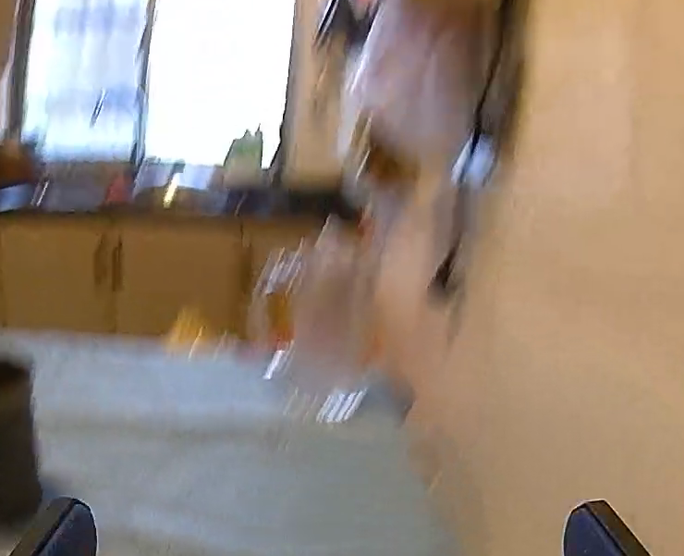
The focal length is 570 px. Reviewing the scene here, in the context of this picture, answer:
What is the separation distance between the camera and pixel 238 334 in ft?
5.274

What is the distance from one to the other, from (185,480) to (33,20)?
2.268m

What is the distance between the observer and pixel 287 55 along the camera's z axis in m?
2.075

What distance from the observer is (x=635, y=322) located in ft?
1.220

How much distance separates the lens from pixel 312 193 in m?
1.966

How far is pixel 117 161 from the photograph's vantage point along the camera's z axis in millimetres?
2071

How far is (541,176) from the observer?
21.08 inches

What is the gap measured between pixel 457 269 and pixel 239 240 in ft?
2.975

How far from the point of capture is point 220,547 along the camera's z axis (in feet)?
1.095

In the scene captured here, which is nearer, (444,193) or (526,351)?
(526,351)

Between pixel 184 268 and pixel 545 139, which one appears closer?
pixel 545 139

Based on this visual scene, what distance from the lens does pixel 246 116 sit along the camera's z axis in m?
2.102

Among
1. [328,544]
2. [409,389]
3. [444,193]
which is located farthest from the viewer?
[409,389]

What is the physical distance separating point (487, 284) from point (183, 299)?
1.106m

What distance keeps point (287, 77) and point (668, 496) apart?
2.031 meters

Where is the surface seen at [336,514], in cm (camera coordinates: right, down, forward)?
(-0.3, 17.0, 38.5)

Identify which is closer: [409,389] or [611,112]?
[611,112]

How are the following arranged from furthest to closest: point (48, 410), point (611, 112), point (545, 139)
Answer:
point (545, 139) > point (48, 410) > point (611, 112)

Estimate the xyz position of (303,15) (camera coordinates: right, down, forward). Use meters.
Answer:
(-0.137, -0.986, 1.962)

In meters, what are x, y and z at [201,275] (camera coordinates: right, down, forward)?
(-0.394, -0.011, 1.560)

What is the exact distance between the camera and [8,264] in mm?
1474

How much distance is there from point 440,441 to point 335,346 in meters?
0.314

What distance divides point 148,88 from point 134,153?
0.852 feet
